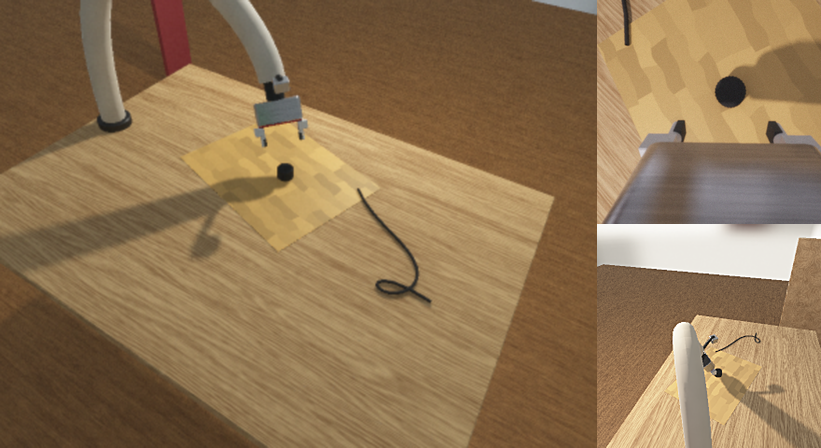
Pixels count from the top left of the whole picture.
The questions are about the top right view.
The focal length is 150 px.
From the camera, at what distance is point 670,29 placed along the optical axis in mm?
232

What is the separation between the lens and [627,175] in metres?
0.238

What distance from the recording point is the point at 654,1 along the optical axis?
0.239 metres

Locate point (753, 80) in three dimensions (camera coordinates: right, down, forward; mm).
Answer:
(64, -45, 211)

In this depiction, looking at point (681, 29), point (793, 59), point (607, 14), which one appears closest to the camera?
point (793, 59)

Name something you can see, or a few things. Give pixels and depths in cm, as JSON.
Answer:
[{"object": "cap", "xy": [730, 91], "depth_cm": 19.0}]

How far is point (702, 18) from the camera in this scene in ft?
0.738

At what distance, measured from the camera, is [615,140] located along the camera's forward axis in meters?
0.243

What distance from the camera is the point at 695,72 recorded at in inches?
8.83

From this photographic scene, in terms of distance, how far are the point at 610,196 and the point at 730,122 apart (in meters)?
0.225

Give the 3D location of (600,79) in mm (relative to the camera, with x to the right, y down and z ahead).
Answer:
(-179, -55, 250)

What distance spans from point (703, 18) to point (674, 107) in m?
0.142

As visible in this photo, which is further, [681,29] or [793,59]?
[681,29]

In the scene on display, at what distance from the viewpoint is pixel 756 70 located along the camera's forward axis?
0.211 m

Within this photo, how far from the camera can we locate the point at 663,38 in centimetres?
23.3

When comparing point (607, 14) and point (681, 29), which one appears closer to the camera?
point (681, 29)

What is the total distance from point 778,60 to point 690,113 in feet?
0.483

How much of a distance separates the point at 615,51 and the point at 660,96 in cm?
10.9
